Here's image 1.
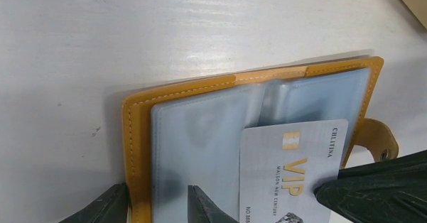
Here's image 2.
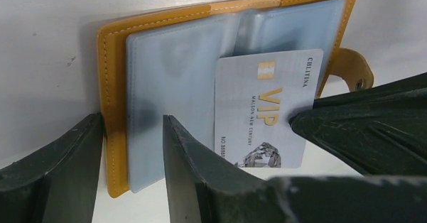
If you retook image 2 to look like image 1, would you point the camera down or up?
up
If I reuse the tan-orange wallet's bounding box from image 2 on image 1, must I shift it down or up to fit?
down
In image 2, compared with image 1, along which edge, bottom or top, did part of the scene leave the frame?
top
